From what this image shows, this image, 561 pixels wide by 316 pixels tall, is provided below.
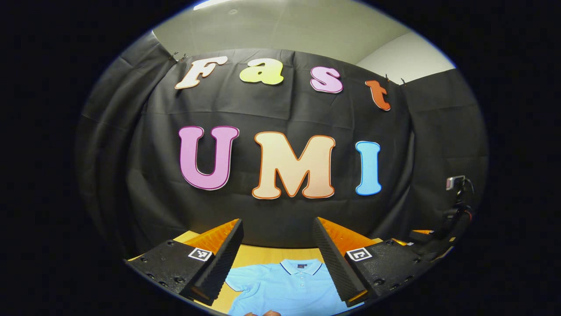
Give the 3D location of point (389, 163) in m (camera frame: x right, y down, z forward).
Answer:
(0.555, 0.018, 0.553)

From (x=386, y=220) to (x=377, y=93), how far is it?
0.84 metres

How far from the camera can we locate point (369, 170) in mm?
555

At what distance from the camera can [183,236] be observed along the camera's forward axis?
1.572ft

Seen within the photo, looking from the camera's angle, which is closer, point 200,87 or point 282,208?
point 282,208

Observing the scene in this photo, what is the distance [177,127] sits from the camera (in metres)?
0.55

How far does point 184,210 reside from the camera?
1.698 feet

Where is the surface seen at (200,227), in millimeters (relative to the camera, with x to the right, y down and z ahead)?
(-387, 371, 525)

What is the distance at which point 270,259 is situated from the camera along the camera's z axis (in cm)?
44.2

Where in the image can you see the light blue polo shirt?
[289, 287]

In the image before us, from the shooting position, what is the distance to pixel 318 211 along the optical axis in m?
0.53

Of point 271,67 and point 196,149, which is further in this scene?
point 271,67

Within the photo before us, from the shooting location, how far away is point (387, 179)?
54.5 cm

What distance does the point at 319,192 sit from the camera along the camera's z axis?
1.748ft

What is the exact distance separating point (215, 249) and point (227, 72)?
0.89 metres

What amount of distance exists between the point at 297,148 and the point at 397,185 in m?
0.58

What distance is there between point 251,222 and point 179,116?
2.257ft
